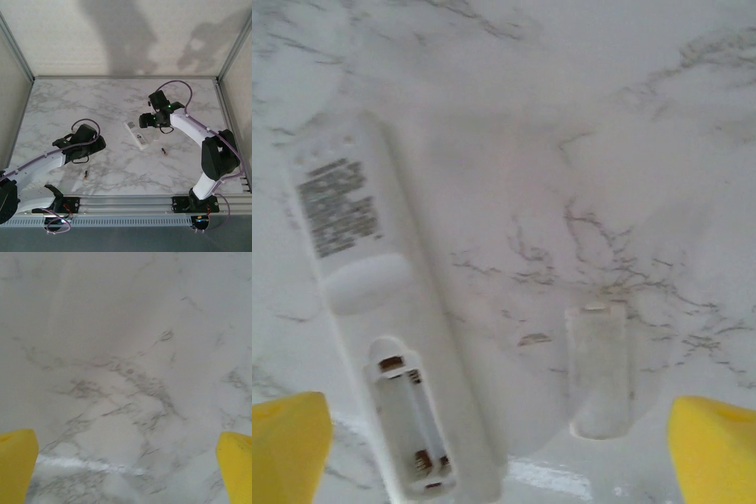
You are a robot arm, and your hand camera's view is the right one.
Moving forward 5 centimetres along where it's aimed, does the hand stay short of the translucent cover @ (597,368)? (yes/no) yes
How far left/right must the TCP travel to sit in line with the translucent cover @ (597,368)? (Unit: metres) Should be 0.040 metres right.
